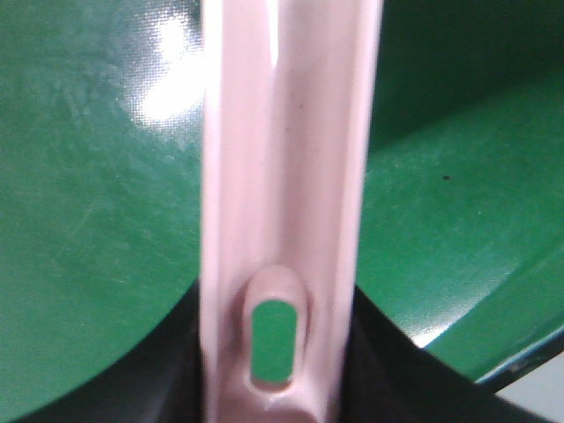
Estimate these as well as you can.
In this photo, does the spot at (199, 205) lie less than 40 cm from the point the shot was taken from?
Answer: Yes.
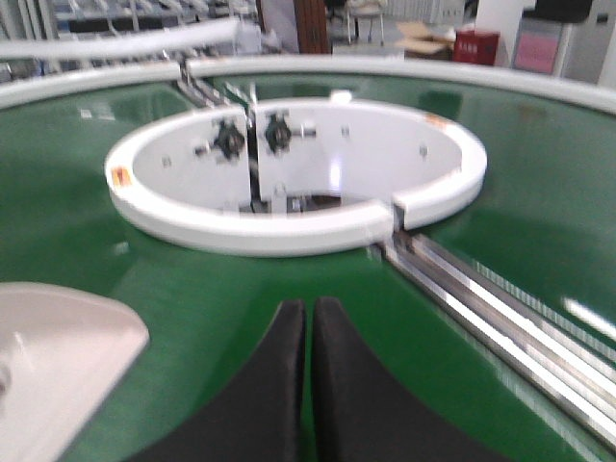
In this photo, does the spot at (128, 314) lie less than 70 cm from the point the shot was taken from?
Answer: Yes.
